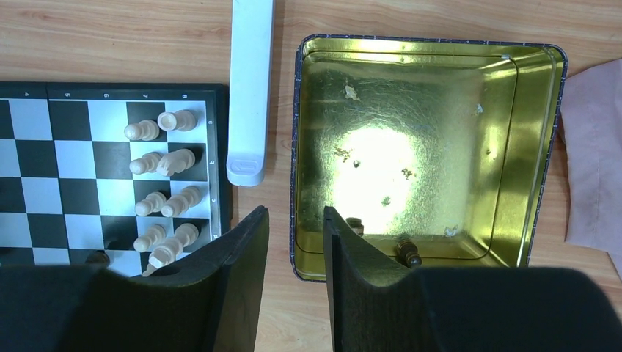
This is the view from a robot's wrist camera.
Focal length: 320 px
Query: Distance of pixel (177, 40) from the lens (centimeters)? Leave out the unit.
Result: 25.2
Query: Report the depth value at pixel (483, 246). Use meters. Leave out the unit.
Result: 0.271
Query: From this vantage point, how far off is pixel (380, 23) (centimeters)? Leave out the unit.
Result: 24.4
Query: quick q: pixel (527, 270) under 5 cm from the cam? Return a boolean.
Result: True
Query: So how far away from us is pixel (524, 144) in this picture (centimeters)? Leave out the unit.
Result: 23.0
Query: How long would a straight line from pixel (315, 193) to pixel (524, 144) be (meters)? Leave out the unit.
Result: 0.162
